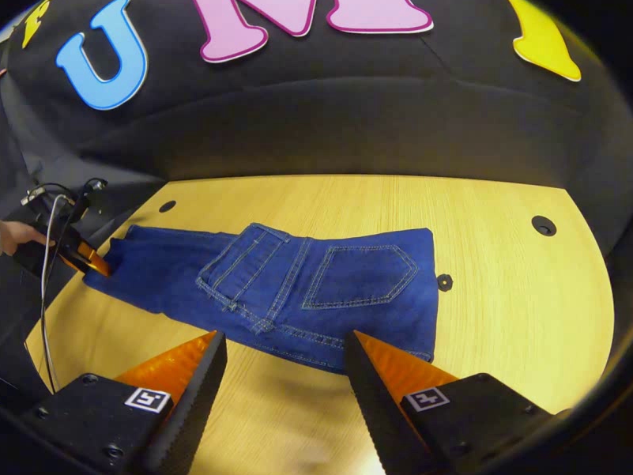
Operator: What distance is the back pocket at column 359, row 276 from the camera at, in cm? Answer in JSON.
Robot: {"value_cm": 29.2}
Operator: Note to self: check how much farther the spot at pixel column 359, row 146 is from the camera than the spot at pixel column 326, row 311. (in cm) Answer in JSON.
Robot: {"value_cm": 17.0}
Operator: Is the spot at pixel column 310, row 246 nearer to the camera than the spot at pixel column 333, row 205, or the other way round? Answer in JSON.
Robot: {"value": "spot at pixel column 310, row 246"}
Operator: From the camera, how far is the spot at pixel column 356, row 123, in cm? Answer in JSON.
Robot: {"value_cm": 39.1}
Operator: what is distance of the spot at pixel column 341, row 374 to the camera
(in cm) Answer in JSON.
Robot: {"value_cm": 22.8}
